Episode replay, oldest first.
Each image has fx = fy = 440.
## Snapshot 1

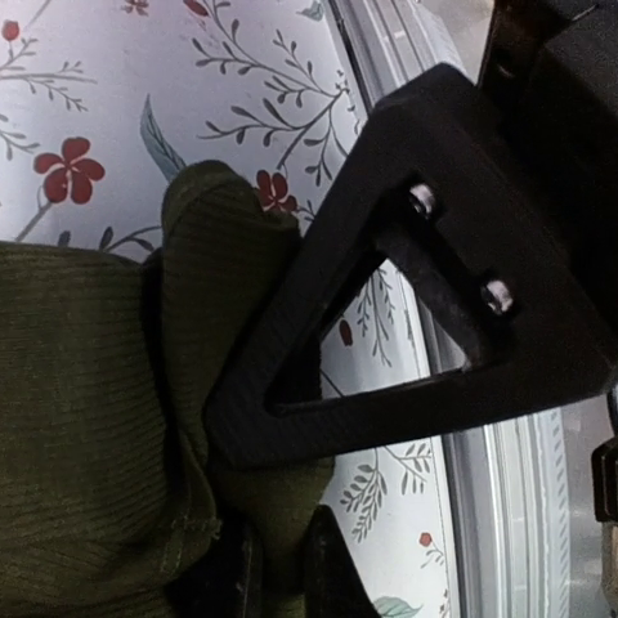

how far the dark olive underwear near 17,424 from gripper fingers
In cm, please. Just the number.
6.3

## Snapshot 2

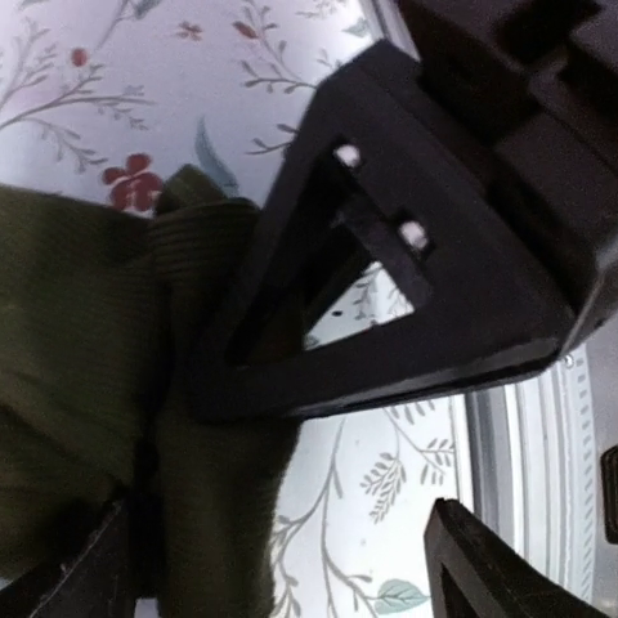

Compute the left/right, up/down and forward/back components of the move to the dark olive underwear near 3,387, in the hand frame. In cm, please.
6.1 left; 3.5 up; 0.3 forward

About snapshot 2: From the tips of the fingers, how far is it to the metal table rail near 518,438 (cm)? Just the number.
15.8

